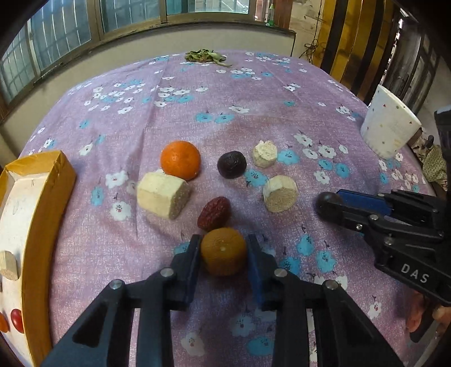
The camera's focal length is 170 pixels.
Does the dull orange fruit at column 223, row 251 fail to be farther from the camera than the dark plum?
Yes

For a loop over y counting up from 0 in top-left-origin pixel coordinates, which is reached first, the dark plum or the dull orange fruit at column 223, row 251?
The dark plum

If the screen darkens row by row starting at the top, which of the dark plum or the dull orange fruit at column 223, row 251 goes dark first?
The dark plum

